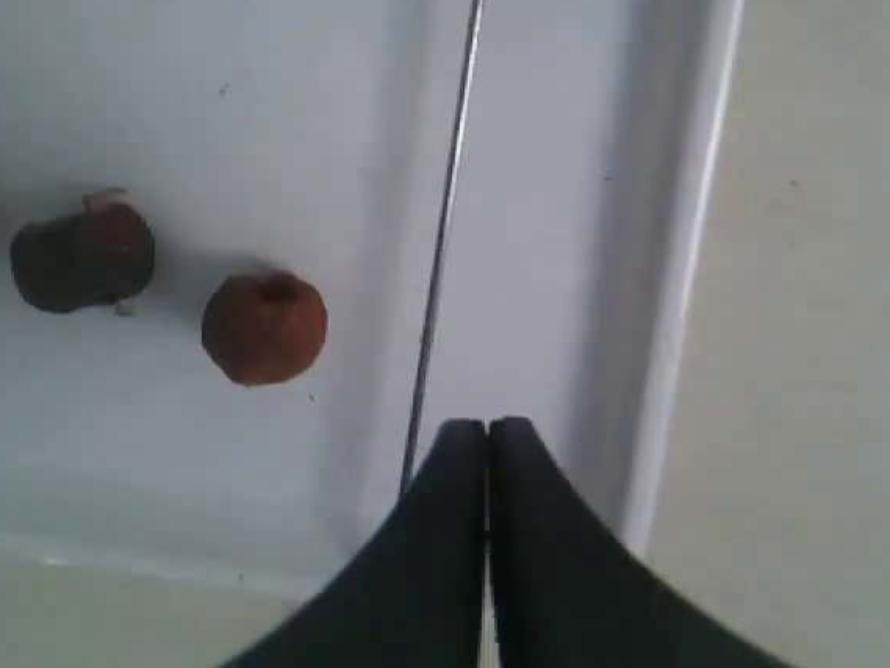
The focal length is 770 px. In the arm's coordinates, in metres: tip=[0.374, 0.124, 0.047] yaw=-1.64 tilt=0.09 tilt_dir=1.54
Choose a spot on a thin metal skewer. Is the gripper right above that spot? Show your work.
Thin metal skewer: at (424, 369)
Where the gripper would land: (505, 323)
Offset right in the image ≈ -0.018 m
Offset up in the image ≈ -0.012 m
Image right, in the arm's axes = (cos(yaw), sin(yaw)) = (cos(-1.64), sin(-1.64)) = (-0.069, -0.998)
Image up, in the arm's axes = (-sin(yaw), cos(yaw)) = (0.998, -0.069)
Move = offset right × image right + offset up × image up = -0.018 × (-0.069, -0.998) + (-0.012) × (0.998, -0.069) = (-0.011, 0.019) m
Goal = tip + move = (0.374, 0.124) + (-0.011, 0.019) = (0.363, 0.143) m
Length of the move = √((-0.011)² + 0.019²) = 0.022 m
Lined up (within 0.02 m)? 0.022 ≥ 0.02, so no
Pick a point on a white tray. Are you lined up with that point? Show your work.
White tray: at (251, 74)
Where the gripper would land: (505, 323)
Offset right in the image ≈ -0.056 m
Offset up in the image ≈ 0.052 m
Image right, in the arm's axes = (cos(yaw), sin(yaw)) = (cos(-1.64), sin(-1.64)) = (-0.069, -0.998)
Image up, in the arm's axes = (-sin(yaw), cos(yaw)) = (0.998, -0.069)
Move = offset right × image right + offset up × image up = -0.056 × (-0.069, -0.998) + 0.052 × (0.998, -0.069) = (0.056, 0.052) m
Goal = tip + move = (0.374, 0.124) + (0.056, 0.052) = (0.430, 0.176) m
Length of the move = √(0.056² + 0.052²) = 0.076 m
Lined up (within 0.02 m)? 0.076 ≥ 0.02, so no
